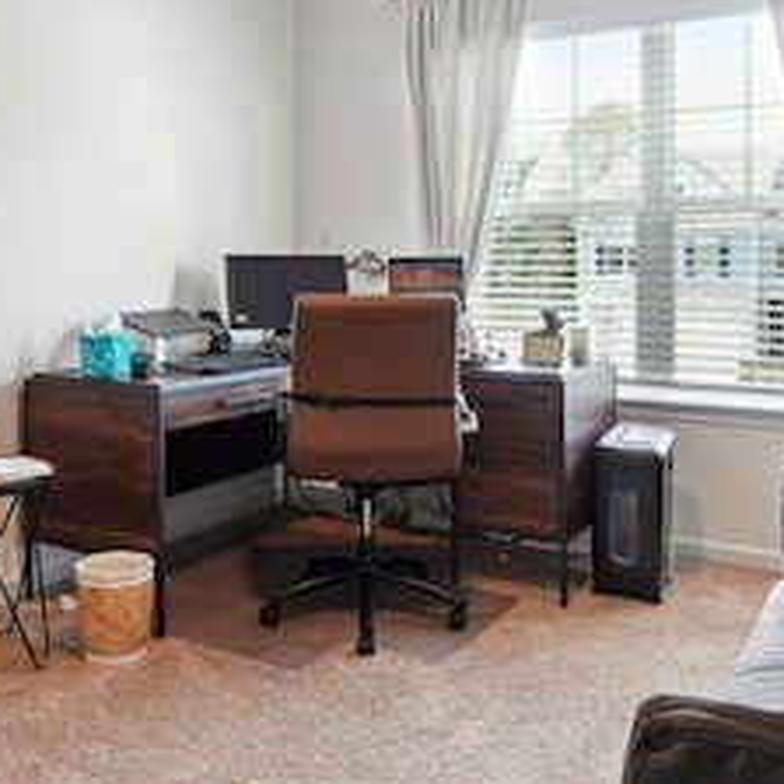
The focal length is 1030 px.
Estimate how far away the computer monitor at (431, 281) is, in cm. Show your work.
Opposite edges: (386, 276), (466, 279)
True size ≈ 31.7 cm
Size in pixels = √((466 − 386)² + (279 − 276)²) = 80 px
Depth = focal length × true size / size in pixels = 1030 × 31.7 / 80 = 408.1 cm
